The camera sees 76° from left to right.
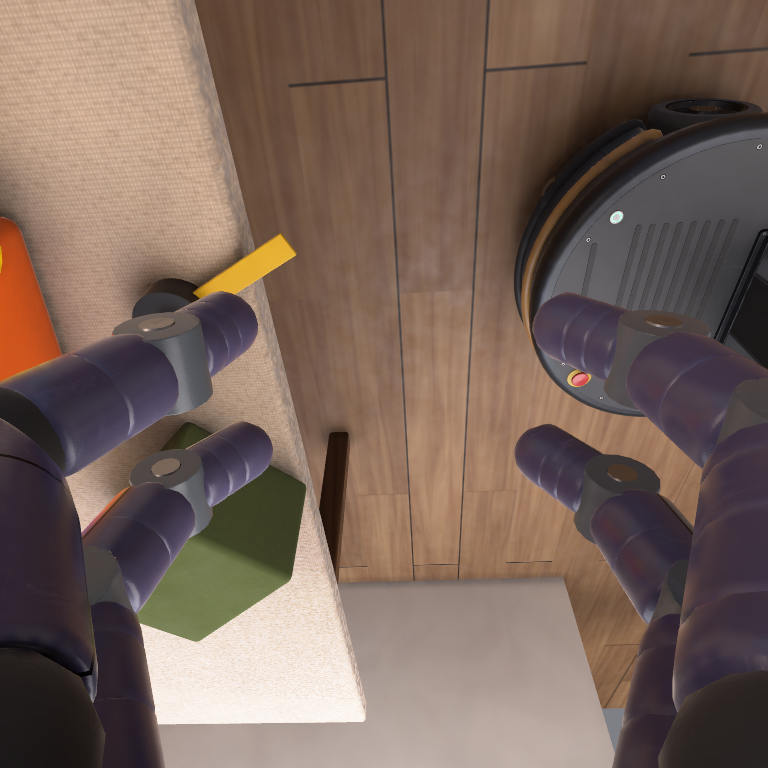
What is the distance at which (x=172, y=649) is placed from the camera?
766mm

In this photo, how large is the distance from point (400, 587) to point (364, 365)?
1.108m

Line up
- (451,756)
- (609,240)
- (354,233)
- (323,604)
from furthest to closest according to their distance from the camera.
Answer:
(451,756) > (354,233) > (609,240) > (323,604)

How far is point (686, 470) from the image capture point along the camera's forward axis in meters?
1.563

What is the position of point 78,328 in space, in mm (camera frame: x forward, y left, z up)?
(393, 245, 45)

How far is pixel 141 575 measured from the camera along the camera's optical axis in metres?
0.113

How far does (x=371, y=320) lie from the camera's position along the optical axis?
122.4cm

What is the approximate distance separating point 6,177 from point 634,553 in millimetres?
407

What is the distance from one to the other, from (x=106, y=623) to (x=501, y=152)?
1056 mm

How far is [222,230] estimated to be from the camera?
341 mm

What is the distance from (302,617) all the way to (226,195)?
1.927 feet

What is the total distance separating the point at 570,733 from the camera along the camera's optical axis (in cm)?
156.4

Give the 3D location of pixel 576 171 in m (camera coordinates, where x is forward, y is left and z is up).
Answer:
(0.899, -0.354, 0.390)

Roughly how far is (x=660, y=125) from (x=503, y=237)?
1.127 ft

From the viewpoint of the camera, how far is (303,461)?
1.702 feet

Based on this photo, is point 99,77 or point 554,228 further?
point 554,228

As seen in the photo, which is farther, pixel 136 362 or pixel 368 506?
pixel 368 506

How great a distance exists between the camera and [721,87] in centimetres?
90.2

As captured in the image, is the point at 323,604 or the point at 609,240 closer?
the point at 323,604

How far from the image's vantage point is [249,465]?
0.502 feet

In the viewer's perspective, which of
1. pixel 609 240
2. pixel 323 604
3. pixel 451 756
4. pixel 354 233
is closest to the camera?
pixel 323 604

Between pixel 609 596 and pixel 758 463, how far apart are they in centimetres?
236.5

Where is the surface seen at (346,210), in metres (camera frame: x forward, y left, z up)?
(1.051, 0.081, 0.373)
